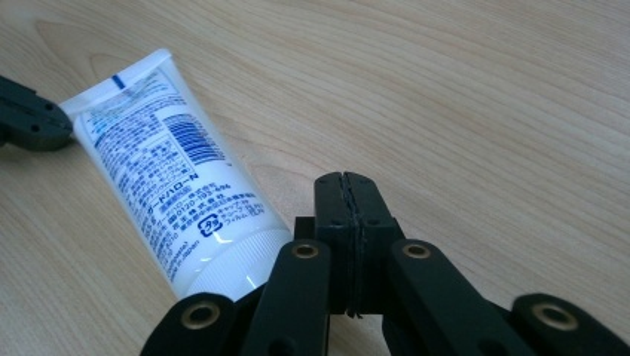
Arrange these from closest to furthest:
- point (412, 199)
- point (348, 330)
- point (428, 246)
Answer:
point (428, 246) → point (348, 330) → point (412, 199)

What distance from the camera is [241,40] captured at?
7.11 inches

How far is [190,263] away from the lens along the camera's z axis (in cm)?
9.9

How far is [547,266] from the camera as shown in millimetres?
117

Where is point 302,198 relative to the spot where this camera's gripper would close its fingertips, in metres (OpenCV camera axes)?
(-0.014, 0.002, 0.023)

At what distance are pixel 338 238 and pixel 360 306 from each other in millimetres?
18

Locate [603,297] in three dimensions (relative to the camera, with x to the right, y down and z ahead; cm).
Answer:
(10.0, 4.2, 11.1)

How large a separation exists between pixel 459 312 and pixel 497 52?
158mm

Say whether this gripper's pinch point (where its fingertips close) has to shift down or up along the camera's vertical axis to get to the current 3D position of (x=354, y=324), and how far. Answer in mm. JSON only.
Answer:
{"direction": "down", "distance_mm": 44}

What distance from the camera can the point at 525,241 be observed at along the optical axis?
0.398 feet

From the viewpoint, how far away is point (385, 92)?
15.8 centimetres

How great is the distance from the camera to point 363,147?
144 millimetres

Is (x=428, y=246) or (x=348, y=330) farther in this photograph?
(x=348, y=330)

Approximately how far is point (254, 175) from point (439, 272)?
0.095 m

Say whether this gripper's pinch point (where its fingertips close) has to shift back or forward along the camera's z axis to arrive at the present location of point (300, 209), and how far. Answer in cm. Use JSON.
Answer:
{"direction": "forward", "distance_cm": 2.1}

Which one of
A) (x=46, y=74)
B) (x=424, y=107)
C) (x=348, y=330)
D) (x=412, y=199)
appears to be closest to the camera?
(x=348, y=330)

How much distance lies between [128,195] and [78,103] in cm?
7.0

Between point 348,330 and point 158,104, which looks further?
point 158,104

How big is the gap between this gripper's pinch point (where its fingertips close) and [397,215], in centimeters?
3.1

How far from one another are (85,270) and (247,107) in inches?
3.84

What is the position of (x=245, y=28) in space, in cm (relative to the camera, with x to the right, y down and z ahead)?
(-3.9, -8.6, 18.5)

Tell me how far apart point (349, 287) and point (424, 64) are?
0.129 m

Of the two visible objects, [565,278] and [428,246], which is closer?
[428,246]

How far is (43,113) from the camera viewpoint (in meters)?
0.140

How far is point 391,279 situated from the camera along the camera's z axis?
6.8cm

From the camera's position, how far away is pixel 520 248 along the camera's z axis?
12.0cm

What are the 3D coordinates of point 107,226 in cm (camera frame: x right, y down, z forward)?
(-8.7, 2.1, 13.5)
